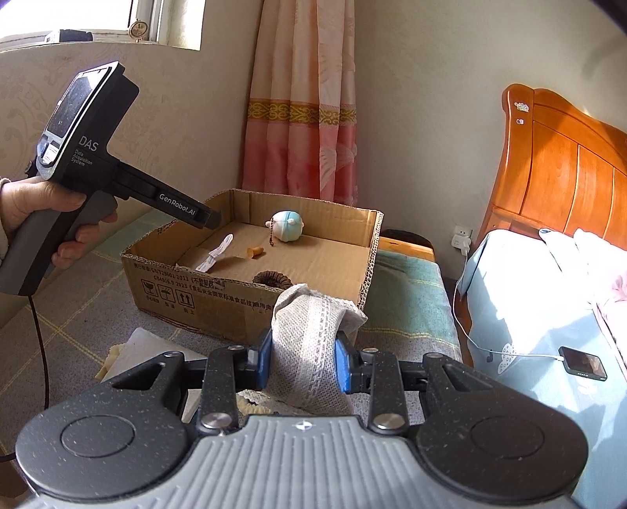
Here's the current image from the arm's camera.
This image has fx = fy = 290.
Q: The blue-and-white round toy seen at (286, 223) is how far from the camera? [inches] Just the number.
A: 16.3
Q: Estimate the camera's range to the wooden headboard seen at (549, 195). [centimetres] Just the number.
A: 80.6
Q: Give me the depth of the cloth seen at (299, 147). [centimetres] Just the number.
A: 82.4
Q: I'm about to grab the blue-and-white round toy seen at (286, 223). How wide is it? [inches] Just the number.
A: 1.9
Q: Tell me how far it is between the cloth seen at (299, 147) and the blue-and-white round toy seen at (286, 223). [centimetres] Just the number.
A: 50.8
